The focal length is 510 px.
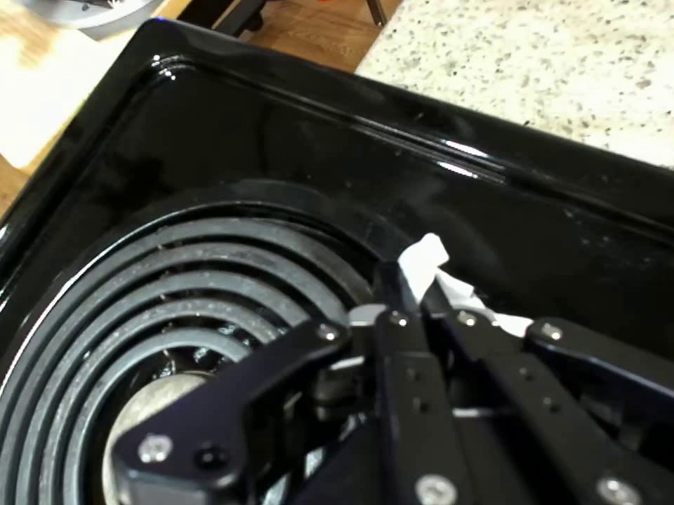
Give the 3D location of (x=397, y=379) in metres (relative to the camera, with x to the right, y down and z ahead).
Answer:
(0.011, 0.024, 0.098)

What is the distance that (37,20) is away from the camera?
1.787ft

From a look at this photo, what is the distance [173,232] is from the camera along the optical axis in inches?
8.90

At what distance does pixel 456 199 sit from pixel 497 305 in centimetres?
4.3

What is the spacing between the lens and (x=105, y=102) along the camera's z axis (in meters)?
0.28

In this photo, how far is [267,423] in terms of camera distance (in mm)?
107

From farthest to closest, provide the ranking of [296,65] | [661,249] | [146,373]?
[296,65] → [146,373] → [661,249]

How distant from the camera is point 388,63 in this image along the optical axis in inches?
11.85

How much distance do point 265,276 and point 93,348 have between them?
0.09 m

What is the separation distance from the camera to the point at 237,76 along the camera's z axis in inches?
9.92

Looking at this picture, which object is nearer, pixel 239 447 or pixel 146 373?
pixel 239 447

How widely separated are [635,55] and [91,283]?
0.28 meters

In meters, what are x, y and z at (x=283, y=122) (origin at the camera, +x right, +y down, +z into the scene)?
(-0.025, -0.060, 0.237)

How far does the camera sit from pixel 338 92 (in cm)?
22.3

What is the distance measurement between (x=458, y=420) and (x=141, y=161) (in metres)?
0.22

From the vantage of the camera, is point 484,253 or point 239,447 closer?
point 239,447

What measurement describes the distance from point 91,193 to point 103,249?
0.04 meters

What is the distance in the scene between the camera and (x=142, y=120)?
0.899 ft

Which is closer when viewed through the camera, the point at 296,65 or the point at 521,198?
the point at 521,198

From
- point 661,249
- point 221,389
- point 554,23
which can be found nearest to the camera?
point 221,389

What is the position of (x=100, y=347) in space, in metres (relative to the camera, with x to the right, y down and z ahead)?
(-0.102, 0.041, 0.218)

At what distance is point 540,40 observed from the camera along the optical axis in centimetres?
27.2

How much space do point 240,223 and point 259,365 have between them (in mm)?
113
